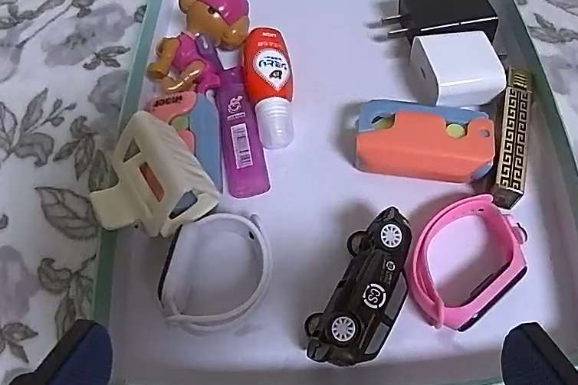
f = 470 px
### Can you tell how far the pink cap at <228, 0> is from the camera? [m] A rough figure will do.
0.26 metres.

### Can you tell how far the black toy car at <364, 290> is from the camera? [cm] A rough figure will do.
18 centimetres.

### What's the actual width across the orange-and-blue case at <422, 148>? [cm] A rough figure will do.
4 centimetres.

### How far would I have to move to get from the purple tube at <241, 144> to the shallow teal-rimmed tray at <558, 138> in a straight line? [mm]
165 millimetres.

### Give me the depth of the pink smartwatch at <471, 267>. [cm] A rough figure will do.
21 centimetres.

